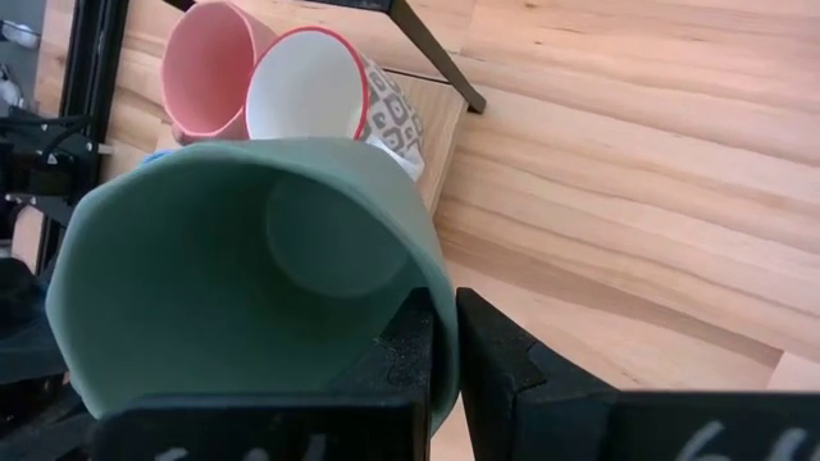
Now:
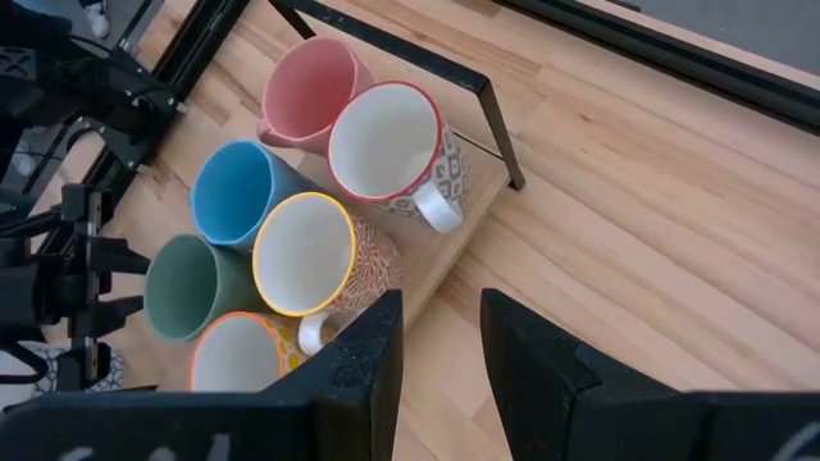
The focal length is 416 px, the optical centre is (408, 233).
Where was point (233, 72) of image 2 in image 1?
[142, 91]
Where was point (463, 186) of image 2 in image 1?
[416, 128]
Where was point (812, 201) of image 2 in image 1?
[815, 7]
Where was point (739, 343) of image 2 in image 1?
[771, 197]
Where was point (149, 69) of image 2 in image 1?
[54, 119]
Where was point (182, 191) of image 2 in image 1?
hidden
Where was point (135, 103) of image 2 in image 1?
[51, 160]
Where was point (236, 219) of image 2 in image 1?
hidden
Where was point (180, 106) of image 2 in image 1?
[101, 148]
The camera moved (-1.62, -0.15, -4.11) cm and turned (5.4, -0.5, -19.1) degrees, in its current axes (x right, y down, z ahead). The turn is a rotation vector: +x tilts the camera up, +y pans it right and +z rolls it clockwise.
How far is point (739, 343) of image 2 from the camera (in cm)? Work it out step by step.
In image 1: (771, 197)
Lens distortion: small
Without the rotation = (771, 197) rotated by (-5.4, 0.5, 19.1) degrees = (766, 359)
Parallax in x = 766 - 739 = 27 px
Pixels from centre = 766 - 408 = 358 px
Depth = (focal length · move right - pixels from centre · move ahead) / parallax = (416 · (-1.62) - 358 · (-4.11)) / 27 = (-673.92 - (-1471.38)) / 27 = 797.46 / 27 = 29.5 cm
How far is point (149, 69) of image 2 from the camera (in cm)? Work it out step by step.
In image 1: (54, 119)
Lens distortion: small
Without the rotation = (54, 119) rotated by (-5.4, 0.5, 19.1) degrees = (120, 57)
Parallax in x = 120 - 149 = -29 px
Pixels from centre = 120 - 408 = -288 px
Depth = (focal length · move right - pixels from centre · move ahead) / parallax = (416 · (-1.62) - (-288) · (-4.11)) / (-29) = (-673.92 - 1183.68) / (-29) = -1857.6 / (-29) = 64.1 cm
